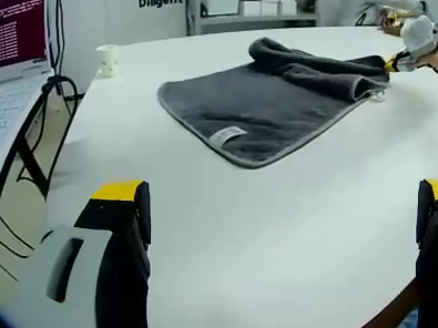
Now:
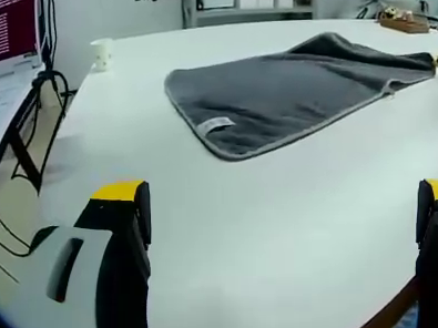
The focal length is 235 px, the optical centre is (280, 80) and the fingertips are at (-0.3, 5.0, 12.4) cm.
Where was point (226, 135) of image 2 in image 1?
[233, 143]
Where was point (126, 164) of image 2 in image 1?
[132, 170]
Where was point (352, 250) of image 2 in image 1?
[354, 252]
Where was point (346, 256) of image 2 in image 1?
[348, 257]
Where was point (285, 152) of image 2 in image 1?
[294, 156]
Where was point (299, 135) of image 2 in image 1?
[309, 138]
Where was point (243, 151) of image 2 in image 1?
[260, 157]
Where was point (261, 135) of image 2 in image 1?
[275, 140]
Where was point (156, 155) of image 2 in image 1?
[162, 162]
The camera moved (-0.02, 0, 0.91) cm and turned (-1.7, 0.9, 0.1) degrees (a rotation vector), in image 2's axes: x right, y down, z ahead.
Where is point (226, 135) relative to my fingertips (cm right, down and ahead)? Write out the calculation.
Match in image 1: (233, 143)
Lens distortion: small
Without the rotation = (233, 143) rotated by (1.7, -0.9, -0.1) degrees = (230, 136)
Shift in x = 230 - 226 = 4 px, too small to triangulate
Depth: about 30.8 cm
Right of the camera: about -7.3 cm
Down from the camera: about 7.5 cm
From the fingertips = (right, down, depth) - fingertips = (-7.3, 7.5, 30.8) - (-0.3, 5.0, 12.4) = (-7.0, 2.5, 18.4) cm
Would the fingertips close on that exact spot? no
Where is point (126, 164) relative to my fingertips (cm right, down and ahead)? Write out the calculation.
Match in image 1: (132, 170)
Lens distortion: too large to triangulate
Depth: about 24.1 cm
Right of the camera: about -19.7 cm
Down from the camera: about 10.8 cm
From the fingertips = (right, down, depth) - fingertips = (-19.7, 10.8, 24.1) - (-0.3, 5.0, 12.4) = (-19.4, 5.8, 11.7) cm
Would the fingertips close on that exact spot? no
